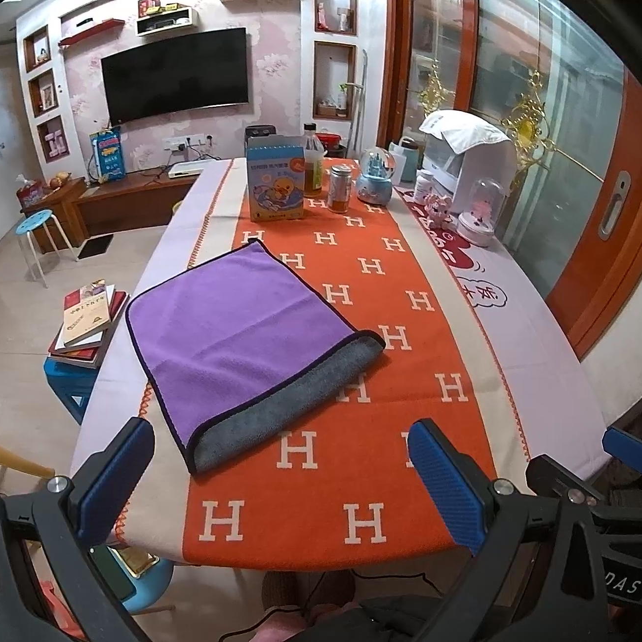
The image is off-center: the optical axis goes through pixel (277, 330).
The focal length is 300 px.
### Where in 3D space is the grey underside, relative to the camera? Use the camera axes x right, y down, z forward and give the answer in cm.
(-2.1, 10.0, 33.4)

